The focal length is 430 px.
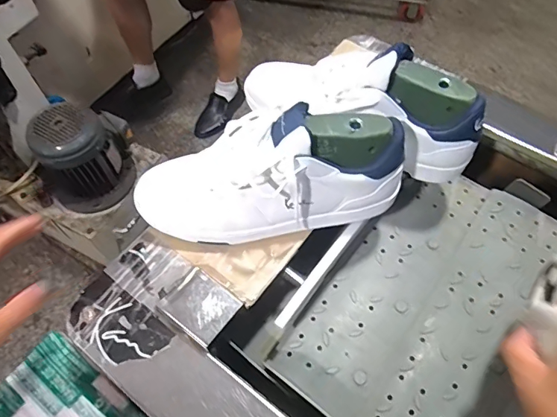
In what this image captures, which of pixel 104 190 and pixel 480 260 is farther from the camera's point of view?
pixel 104 190

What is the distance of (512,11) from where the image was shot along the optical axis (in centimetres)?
188.3

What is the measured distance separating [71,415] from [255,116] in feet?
1.28

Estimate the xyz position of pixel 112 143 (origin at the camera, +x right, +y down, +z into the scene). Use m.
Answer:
(-0.426, -0.168, 1.109)

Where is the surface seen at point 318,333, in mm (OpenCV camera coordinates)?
(47, 149, 505)

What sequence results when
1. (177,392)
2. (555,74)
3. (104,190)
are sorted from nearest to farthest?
1. (177,392)
2. (104,190)
3. (555,74)

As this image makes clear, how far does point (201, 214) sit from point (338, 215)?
152mm

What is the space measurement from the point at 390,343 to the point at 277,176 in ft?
0.78

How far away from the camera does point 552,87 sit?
5.421 feet

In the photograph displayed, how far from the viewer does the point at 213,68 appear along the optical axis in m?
1.47

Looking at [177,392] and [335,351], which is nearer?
[177,392]

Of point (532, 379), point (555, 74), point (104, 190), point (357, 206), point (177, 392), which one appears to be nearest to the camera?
point (532, 379)

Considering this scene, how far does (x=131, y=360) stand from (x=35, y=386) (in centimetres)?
15.5

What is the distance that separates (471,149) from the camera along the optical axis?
490 millimetres

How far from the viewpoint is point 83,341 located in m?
0.45

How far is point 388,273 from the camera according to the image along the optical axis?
21.20 inches

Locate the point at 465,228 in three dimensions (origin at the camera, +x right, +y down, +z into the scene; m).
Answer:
(0.248, 0.026, 0.567)

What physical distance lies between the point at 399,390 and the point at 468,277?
166 mm

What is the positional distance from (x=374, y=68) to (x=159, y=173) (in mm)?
267

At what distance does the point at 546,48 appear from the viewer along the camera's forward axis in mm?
1660

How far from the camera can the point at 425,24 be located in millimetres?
1814

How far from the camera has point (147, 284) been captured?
47.7cm

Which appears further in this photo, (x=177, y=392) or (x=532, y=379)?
(x=177, y=392)
